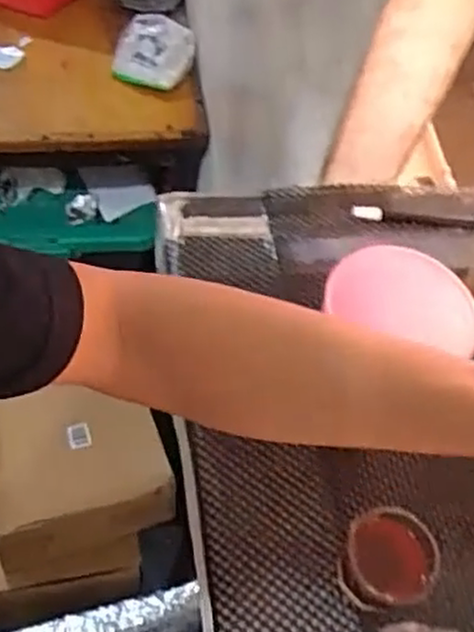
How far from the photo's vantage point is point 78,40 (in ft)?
3.496

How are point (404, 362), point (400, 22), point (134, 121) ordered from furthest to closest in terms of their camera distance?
1. point (134, 121)
2. point (400, 22)
3. point (404, 362)

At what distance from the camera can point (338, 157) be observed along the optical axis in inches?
24.51

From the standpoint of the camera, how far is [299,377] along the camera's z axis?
329 mm

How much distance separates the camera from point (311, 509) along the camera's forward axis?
49.7cm

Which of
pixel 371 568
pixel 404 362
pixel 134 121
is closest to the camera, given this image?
pixel 404 362

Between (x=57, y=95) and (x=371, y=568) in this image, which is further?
(x=57, y=95)

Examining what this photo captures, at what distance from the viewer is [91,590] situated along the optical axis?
1.025 m

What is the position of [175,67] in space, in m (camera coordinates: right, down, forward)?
(-0.092, -0.374, 1.061)

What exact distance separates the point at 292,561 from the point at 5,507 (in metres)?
0.596

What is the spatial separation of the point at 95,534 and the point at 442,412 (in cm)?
79.5

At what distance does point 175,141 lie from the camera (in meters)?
1.020

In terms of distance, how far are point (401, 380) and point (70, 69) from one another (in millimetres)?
889

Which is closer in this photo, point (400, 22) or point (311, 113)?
point (400, 22)

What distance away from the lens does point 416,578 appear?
16.71 inches

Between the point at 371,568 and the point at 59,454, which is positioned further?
the point at 59,454

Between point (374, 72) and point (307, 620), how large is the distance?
1.241 feet

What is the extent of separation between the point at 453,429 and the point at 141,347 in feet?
0.462

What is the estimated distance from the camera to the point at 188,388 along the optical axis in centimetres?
34.7

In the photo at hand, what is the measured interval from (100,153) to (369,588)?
75.0 cm

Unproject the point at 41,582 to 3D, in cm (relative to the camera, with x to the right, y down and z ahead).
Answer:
(-27.1, 36.6, 101.0)

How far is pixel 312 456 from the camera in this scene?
0.510m

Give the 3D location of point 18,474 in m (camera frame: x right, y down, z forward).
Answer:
(-0.303, 0.218, 0.999)
